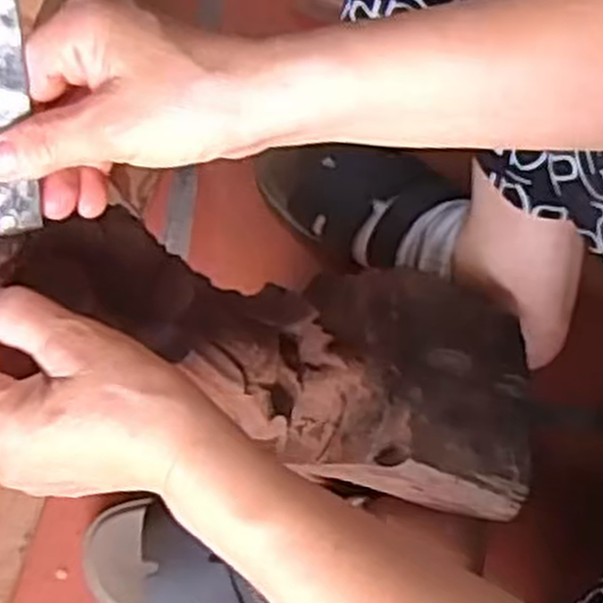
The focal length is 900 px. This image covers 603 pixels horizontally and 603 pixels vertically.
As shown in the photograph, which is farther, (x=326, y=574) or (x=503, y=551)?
(x=503, y=551)

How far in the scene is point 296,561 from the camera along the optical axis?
0.325 metres

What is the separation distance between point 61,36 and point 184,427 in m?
0.151

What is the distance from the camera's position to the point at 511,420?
0.501 meters

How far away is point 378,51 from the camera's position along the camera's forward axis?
0.333 metres

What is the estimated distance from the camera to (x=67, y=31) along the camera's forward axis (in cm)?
33.7

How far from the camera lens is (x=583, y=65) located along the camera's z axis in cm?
32.5

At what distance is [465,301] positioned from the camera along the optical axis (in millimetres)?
525

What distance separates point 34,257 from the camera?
0.397m

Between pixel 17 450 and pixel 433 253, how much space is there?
1.028 feet

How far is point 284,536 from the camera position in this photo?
329 millimetres

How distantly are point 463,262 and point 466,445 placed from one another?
13.1 centimetres

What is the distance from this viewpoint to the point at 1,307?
365mm

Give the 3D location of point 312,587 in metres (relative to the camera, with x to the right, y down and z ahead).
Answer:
(0.004, 0.104, 0.321)

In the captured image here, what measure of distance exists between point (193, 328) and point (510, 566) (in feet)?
0.969

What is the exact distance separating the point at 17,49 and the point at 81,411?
13.8 cm

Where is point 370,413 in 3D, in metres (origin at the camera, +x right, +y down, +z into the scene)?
(0.037, 0.060, 0.469)

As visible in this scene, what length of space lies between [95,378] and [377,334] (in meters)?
0.185

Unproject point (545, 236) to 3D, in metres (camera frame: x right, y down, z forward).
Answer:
(0.143, -0.037, 0.524)
